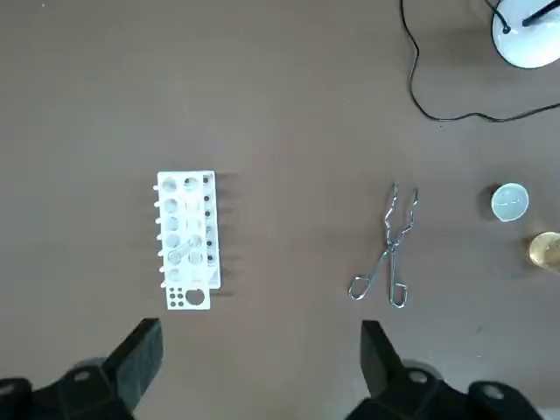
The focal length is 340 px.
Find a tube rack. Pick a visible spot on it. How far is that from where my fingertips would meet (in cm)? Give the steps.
Where the fingertips would meet: pixel (263, 324), depth ≈ 15.6 cm
Tube rack: pixel (185, 241), depth ≈ 53.9 cm
Forward = object depth − fingertip depth = 53.9 − 15.6 = 38.3 cm
Right of the fingertips ≈ -14.3 cm
Down from the fingertips ≈ -0.9 cm
Distance = √(forward² + right² + down²) = √(38.3² + (-14.3)² + (-0.9)²) = 40.9 cm
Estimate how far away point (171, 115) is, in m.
0.60
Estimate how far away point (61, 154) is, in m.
0.61
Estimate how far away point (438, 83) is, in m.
0.58
